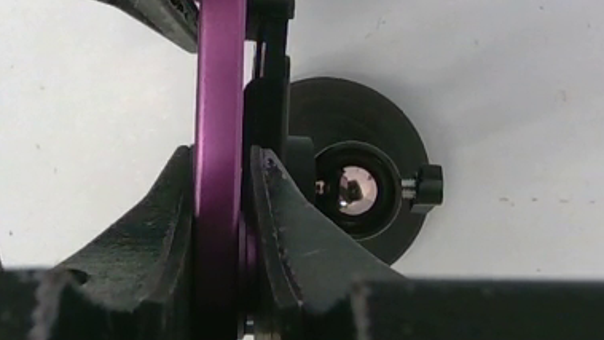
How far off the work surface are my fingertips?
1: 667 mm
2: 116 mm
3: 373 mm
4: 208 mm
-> 4
